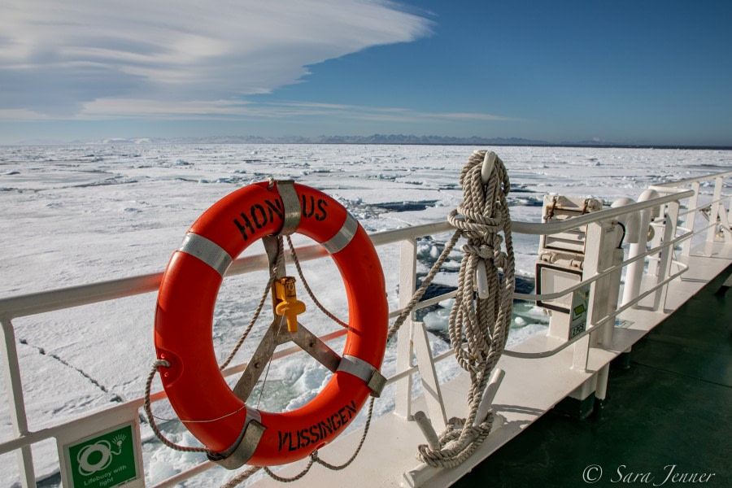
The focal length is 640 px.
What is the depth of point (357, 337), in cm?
170.8
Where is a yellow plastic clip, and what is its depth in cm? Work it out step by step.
Location: (288, 302)
Endpoints: (283, 277), (294, 331)
Apparent size = √((294 - 283)² + (331 - 277)²) = 55 px
Actual size ≈ 13.3 cm
Distance = focal length × actual size / apparent size = 640 × 13.3 / 55 = 154.8 cm
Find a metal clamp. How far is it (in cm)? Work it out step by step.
Location: (241, 443)
Endpoints: (224, 467), (261, 416)
Apparent size = √((261 - 224)² + (467 - 416)²) = 63 px
Actual size ≈ 14.4 cm
Distance = focal length × actual size / apparent size = 640 × 14.4 / 63 = 146.3 cm
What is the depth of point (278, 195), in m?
1.536
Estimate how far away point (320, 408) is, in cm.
161.9
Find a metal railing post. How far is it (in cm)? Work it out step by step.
Location: (407, 327)
Endpoints: (403, 416), (408, 239)
Apparent size = √((408 - 403)² + (416 - 239)²) = 177 px
Actual size ≈ 57.4 cm
Distance = focal length × actual size / apparent size = 640 × 57.4 / 177 = 207.5 cm
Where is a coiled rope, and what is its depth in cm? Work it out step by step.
Location: (473, 307)
Endpoints: (459, 464), (495, 159)
Apparent size = √((495 - 459)² + (464 - 159)²) = 307 px
Actual size ≈ 93.9 cm
Distance = focal length × actual size / apparent size = 640 × 93.9 / 307 = 195.8 cm
